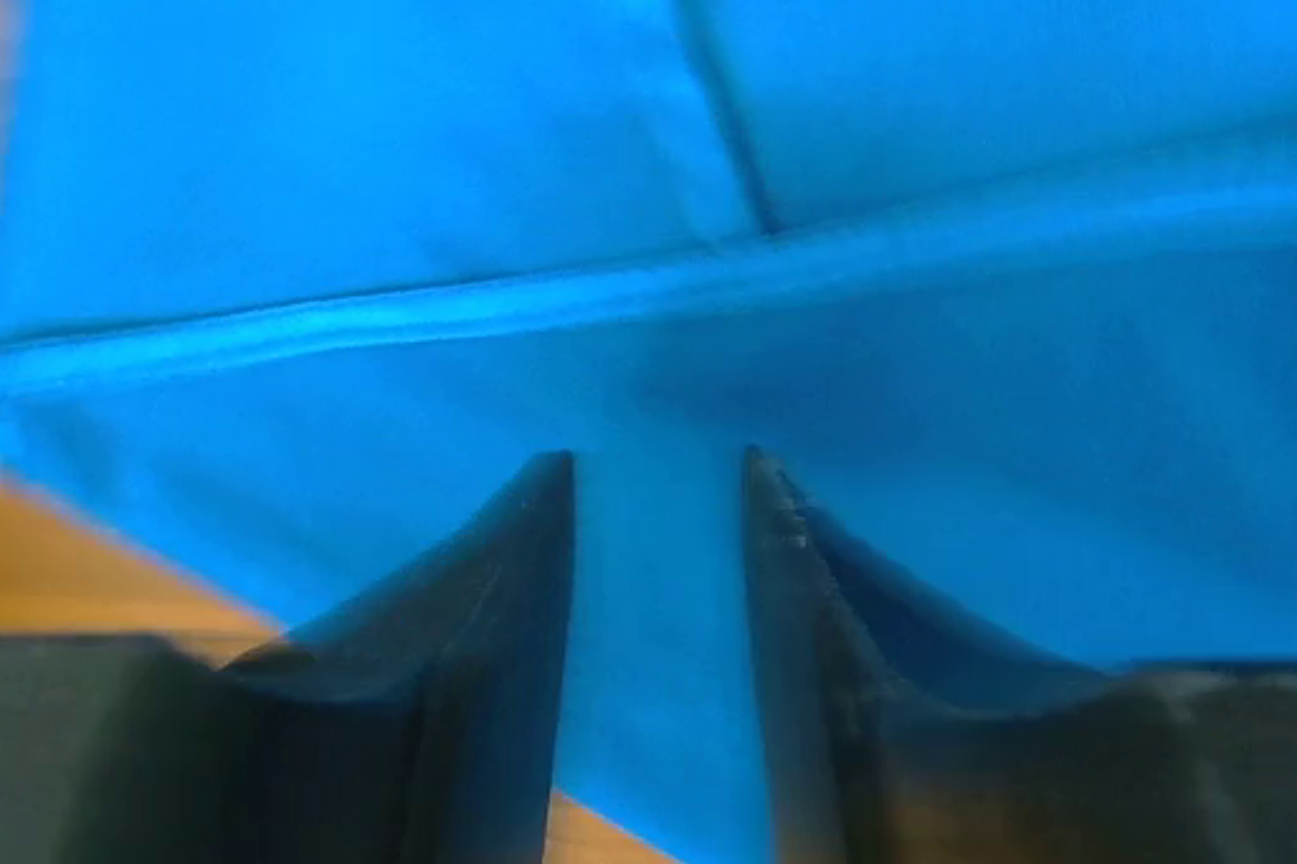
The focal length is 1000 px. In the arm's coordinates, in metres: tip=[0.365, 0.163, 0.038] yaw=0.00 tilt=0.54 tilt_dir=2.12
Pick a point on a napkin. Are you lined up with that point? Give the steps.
Napkin: pixel (898, 34)
Going straight down, the gripper lands at: (688, 417)
Offset right in the image ≈ 0.028 m
Offset up in the image ≈ 0.062 m
Image right, in the arm's axes = (cos(yaw), sin(yaw)) = (cos(0.00), sin(0.00)) = (1.000, 0.000)
Image up, in the arm's axes = (-sin(yaw), cos(yaw)) = (0.000, 1.000)
Move = offset right × image right + offset up × image up = 0.028 × (1.000, 0.000) + 0.062 × (0.000, 1.000) = (0.028, 0.062) m
Goal = tip + move = (0.365, 0.163) + (0.028, 0.062) = (0.393, 0.225) m
Length of the move = √(0.028² + 0.062²) = 0.068 m
Lined up (within 0.02 m)? 0.068 ≥ 0.02, so no
